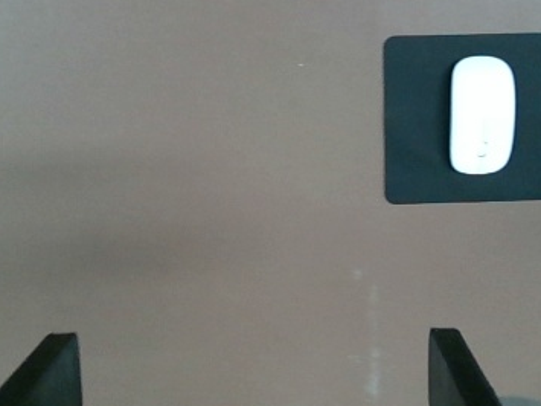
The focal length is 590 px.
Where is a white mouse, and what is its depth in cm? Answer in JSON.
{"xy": [482, 115], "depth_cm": 56.1}
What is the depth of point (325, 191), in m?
0.575
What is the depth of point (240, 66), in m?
0.556
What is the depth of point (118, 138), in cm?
56.5
